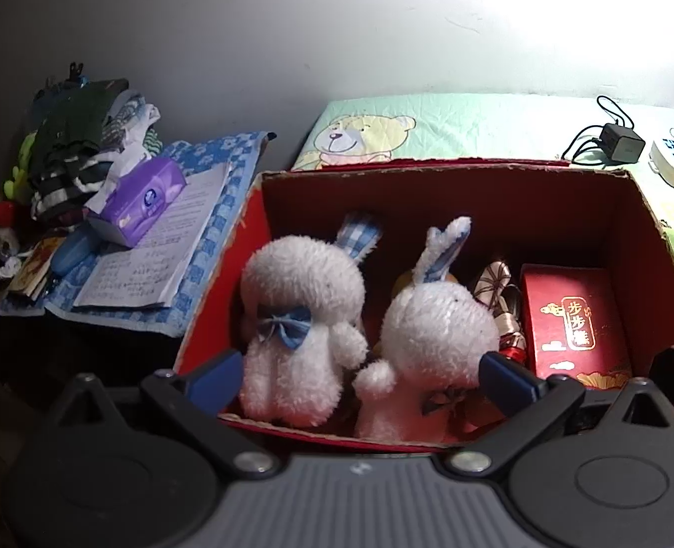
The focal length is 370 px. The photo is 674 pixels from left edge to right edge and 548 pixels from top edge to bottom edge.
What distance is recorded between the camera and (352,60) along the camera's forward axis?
57.4 cm

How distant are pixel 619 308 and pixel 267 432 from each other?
265mm

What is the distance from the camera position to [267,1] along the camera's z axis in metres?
0.50

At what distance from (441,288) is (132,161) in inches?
20.93

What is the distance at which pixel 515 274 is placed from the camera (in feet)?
0.94

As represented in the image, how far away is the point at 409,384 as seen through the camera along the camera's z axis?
0.652ft

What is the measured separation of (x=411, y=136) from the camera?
1.666 ft

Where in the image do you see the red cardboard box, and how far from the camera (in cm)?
(648, 264), 18.4 cm

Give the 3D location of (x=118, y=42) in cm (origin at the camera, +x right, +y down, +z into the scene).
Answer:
(-48.0, -48.4, 57.5)

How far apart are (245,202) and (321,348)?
120 millimetres

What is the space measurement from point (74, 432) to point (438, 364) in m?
0.17

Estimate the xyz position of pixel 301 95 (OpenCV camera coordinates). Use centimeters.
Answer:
(-7.3, -33.8, 64.7)

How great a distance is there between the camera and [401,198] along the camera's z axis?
10.53 inches

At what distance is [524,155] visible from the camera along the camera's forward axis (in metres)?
0.43

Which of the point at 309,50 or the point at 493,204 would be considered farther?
the point at 309,50

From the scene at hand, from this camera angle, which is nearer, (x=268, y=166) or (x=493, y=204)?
(x=493, y=204)

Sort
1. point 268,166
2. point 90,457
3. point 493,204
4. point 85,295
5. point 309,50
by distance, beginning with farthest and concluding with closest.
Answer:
point 268,166 > point 309,50 > point 85,295 > point 493,204 > point 90,457

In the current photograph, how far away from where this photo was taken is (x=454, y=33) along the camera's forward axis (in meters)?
0.50
